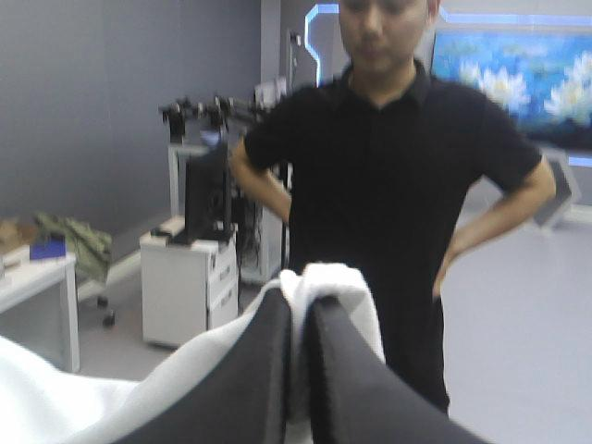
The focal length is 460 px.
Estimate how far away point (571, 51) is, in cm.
440.7
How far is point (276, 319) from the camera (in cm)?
9.8
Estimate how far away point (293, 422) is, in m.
0.105
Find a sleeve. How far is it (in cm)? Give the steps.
Pixel: (506, 156)
Endpoints: (478, 169), (515, 127)
Apparent size = √((515 − 478)² + (169 − 127)²) = 56 px
Real size ≈ 11.0 cm
Distance from the camera = focal length × real size ÷ apparent size = 460 × 11.0 ÷ 56 = 90.4 cm
